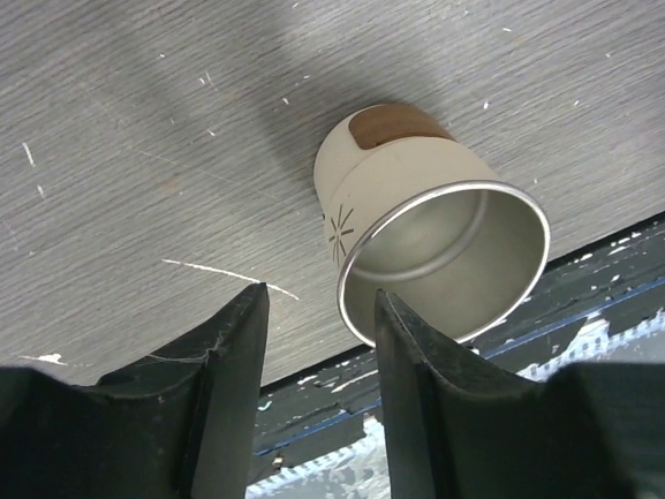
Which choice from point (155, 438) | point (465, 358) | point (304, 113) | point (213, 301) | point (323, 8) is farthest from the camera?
point (213, 301)

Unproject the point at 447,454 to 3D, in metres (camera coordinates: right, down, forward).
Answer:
(0.016, 0.029, 0.064)

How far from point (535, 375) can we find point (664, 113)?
0.223 meters

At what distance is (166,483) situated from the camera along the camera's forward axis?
0.204 feet

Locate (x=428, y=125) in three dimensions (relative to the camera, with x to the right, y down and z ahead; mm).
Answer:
(38, -50, 181)

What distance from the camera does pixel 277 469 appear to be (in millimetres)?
381

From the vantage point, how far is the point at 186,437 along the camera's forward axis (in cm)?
6.3

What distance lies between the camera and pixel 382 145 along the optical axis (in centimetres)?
16.9

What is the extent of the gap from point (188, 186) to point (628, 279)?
0.305 metres

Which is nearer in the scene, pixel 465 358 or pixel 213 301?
pixel 465 358

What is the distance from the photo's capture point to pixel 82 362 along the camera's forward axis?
0.851 ft

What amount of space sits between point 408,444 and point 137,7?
0.542ft

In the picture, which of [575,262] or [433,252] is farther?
[575,262]

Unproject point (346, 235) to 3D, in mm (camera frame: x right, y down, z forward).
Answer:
(5, -5, 154)

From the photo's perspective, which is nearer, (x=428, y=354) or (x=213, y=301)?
(x=428, y=354)

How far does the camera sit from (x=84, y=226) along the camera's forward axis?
205 mm

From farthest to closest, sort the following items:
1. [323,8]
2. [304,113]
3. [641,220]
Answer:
[641,220] → [304,113] → [323,8]

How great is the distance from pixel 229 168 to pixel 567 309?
0.860 ft

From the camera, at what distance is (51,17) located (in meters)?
0.153

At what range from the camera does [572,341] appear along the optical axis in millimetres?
354

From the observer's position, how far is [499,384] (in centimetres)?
7.3

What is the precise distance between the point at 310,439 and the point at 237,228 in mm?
216

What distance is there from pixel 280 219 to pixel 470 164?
10.7cm
